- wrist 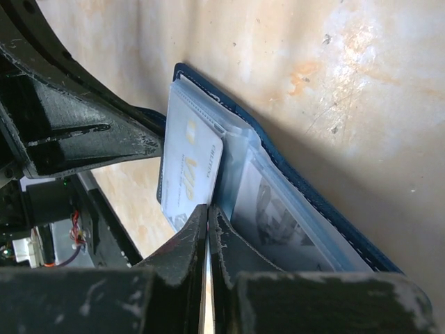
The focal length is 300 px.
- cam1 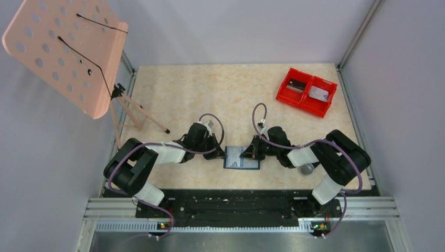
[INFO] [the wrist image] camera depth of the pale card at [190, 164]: 16.1 cm.
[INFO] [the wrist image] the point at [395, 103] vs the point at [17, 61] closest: The point at [395, 103].
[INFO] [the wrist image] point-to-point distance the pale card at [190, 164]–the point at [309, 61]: 8.1 cm.
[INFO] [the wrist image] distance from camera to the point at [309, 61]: 10.8 cm.
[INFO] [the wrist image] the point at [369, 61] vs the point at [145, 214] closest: The point at [369, 61].
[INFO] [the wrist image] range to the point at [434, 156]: 8.2 cm.
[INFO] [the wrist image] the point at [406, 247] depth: 9.2 cm.
